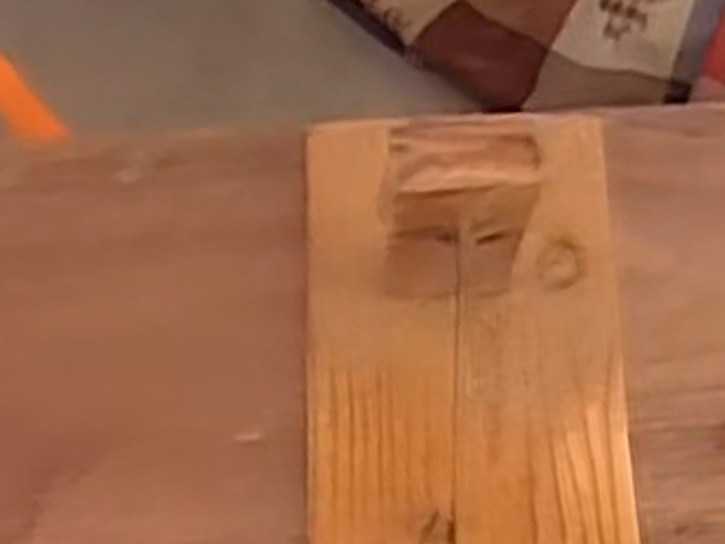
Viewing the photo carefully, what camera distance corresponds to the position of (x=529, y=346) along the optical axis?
16.50 inches

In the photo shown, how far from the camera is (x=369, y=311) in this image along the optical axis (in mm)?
421

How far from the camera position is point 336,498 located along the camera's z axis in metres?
0.401

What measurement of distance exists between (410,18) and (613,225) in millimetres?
397

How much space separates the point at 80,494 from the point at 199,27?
486mm

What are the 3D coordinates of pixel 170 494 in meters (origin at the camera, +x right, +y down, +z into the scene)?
(-0.056, 0.065, 0.425)

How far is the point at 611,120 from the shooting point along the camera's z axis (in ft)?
1.536

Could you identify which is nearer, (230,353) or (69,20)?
(230,353)

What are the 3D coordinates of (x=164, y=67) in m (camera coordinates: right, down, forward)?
(-0.114, -0.118, 0.849)

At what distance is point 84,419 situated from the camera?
43.1cm

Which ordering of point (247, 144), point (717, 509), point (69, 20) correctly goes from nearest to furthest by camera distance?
point (717, 509), point (247, 144), point (69, 20)

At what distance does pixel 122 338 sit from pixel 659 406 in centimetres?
16.1

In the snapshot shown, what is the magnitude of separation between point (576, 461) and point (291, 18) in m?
0.507

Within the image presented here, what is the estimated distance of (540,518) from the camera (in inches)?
15.72

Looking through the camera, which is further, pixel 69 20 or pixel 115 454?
pixel 69 20

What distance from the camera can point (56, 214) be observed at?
454 mm

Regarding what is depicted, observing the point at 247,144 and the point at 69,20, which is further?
the point at 69,20

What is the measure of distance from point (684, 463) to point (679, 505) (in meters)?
0.013

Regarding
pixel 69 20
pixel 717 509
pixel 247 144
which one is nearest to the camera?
pixel 717 509

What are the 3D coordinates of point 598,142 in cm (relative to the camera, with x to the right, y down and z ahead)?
(7.1, -3.9, 44.3)

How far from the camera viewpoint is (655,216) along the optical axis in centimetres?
45.2

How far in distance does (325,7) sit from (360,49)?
3.8 centimetres

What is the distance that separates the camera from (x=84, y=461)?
428 mm
